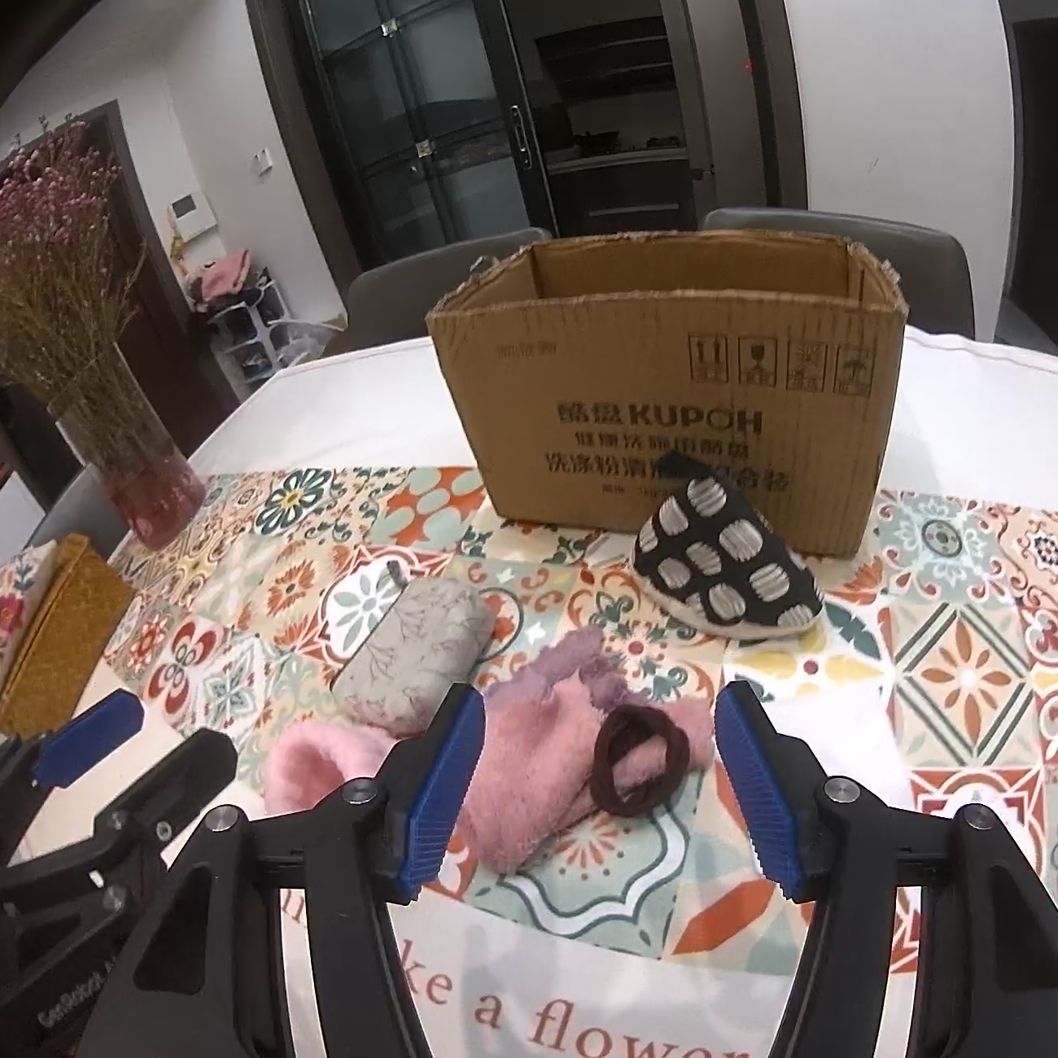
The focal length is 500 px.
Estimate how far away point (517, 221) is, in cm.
128.8
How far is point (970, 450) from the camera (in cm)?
30.9
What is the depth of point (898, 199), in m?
0.841
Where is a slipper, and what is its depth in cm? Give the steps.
Location: (725, 570)
Edge pixels: (658, 506), (783, 637)
Size in the image = √((783 − 658)² + (637 − 506)²) = 181 px
True size ≈ 8.9 cm
Depth = focal length × true size ÷ size in the image = 500 × 8.9 ÷ 181 = 24.6 cm
